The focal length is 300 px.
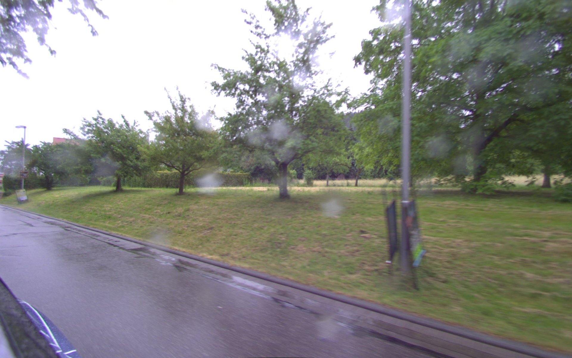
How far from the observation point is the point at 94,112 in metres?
20.2

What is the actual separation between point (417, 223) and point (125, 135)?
19.2m

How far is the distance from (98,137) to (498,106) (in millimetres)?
22567

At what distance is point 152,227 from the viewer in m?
10.2

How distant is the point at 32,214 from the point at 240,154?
13.3 meters

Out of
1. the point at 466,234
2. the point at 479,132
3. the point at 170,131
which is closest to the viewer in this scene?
the point at 466,234

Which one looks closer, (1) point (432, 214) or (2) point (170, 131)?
(1) point (432, 214)

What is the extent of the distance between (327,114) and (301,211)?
9.82 feet

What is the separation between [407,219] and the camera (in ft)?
23.0

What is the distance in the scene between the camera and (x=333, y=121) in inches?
387

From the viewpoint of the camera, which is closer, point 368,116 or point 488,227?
point 488,227

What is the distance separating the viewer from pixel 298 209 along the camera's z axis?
9053mm

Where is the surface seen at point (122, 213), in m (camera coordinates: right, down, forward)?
(-7.02, 1.52, 13.16)

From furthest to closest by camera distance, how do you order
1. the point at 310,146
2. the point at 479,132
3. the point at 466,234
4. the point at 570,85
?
the point at 479,132
the point at 570,85
the point at 310,146
the point at 466,234

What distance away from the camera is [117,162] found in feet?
65.4

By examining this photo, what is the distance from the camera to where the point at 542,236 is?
16.7 ft

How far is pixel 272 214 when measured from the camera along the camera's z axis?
8964 mm

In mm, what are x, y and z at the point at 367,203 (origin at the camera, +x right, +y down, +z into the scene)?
(2605, 747, 9060)

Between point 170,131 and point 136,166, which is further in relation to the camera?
point 136,166

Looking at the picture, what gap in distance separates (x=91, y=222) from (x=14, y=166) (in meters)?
24.3

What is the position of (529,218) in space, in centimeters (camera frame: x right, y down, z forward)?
(520, 82, 623)

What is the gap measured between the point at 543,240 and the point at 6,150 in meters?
40.8

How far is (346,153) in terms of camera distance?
1111 centimetres
